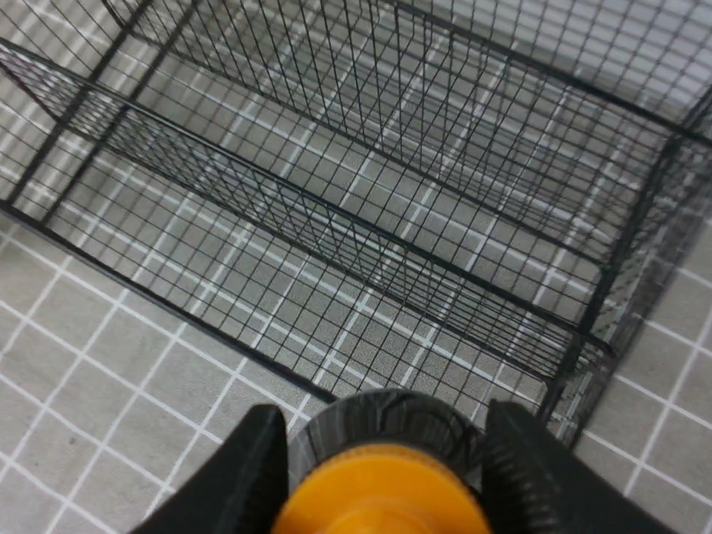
The distance between the lens and the rack at [348, 186] is 46.5 cm.
The rack at [348, 186] lies at a distance from the spot at [592, 144] of about 16.8 cm.
Taking depth into account, the spot at [144, 209] and the spot at [709, 31] are 37.4 cm apart.
The spot at [379, 213] and the spot at [642, 213] are 16.9 cm apart.
The z-distance from the camera to the spot at [638, 408] is 41.4 cm.
The spot at [592, 144] sits 45.9 cm from the camera.
Measured point to point, the spot at [182, 452] and the spot at [638, 408] are 28.8 cm apart.
The spot at [709, 31] sits 39.0 cm from the camera.
